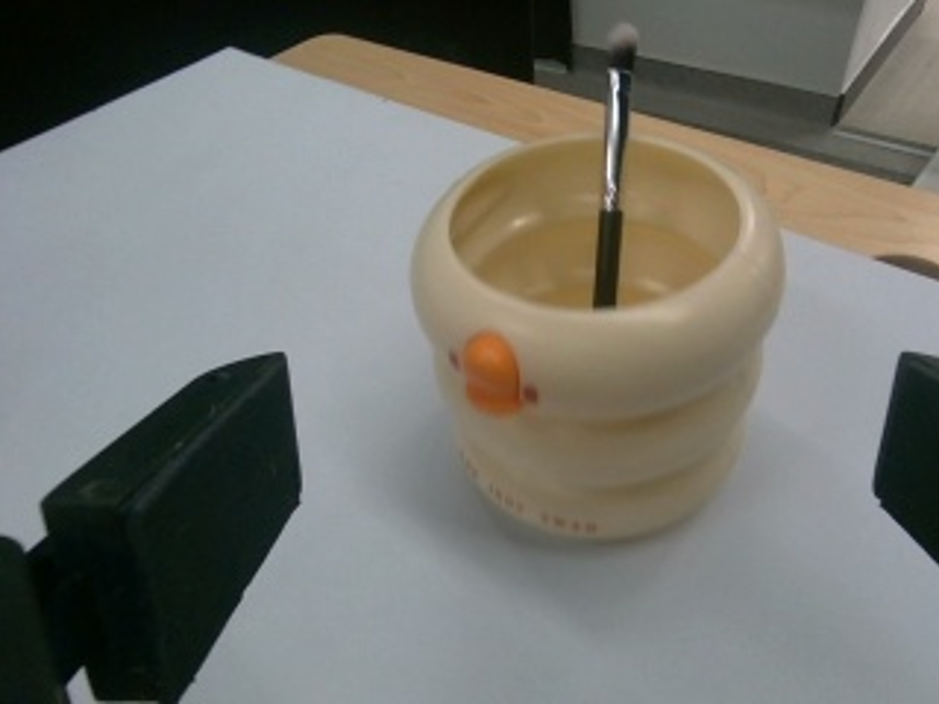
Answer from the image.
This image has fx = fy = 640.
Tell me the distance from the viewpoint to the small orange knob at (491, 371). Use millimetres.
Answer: The depth is 149 millimetres.
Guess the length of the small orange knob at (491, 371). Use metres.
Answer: 0.02 metres end to end.
